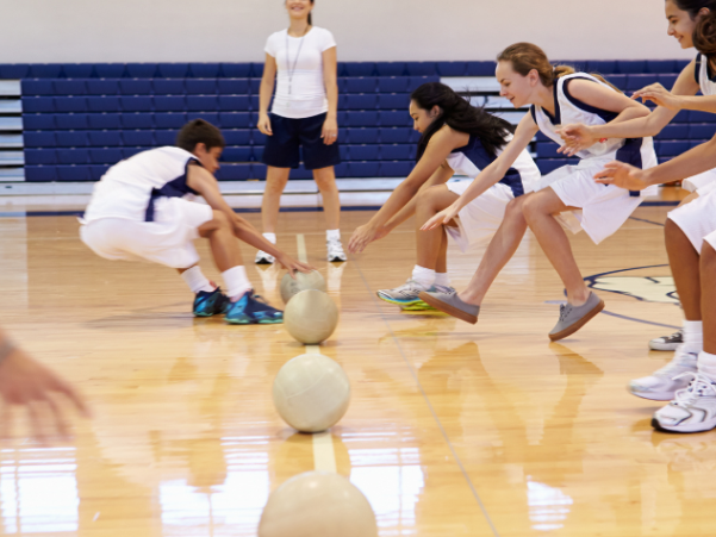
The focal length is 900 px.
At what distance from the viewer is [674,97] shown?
303cm

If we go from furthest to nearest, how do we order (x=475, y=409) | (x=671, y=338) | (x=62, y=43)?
(x=62, y=43) > (x=671, y=338) > (x=475, y=409)

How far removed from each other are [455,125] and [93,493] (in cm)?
281

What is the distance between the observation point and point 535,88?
3.72 m

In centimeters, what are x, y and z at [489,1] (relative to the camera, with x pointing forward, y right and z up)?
(1153, 170, 345)

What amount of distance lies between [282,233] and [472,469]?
5840 millimetres

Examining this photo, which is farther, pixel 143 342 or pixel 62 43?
pixel 62 43

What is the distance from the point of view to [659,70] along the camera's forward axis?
1151 cm

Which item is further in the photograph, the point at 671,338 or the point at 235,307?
the point at 235,307

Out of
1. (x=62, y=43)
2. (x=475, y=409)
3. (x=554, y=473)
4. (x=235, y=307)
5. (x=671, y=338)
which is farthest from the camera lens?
(x=62, y=43)

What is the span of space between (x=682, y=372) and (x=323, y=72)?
4278 millimetres

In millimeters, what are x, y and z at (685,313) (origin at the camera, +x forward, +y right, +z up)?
(2676, 990, -137)

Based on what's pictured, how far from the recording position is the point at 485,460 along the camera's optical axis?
2155 mm

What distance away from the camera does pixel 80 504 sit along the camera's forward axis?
6.32 feet

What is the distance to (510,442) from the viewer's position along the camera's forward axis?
7.50ft

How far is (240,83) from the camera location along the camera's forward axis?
1127 centimetres

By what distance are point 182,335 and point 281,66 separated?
3013 millimetres

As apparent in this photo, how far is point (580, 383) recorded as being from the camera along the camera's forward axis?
2.88 metres

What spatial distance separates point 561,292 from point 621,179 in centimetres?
209

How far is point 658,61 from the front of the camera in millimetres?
11572

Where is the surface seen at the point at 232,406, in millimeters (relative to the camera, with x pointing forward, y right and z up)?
(2680, -372, -412)

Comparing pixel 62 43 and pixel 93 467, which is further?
pixel 62 43

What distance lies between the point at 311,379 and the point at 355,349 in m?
1.09
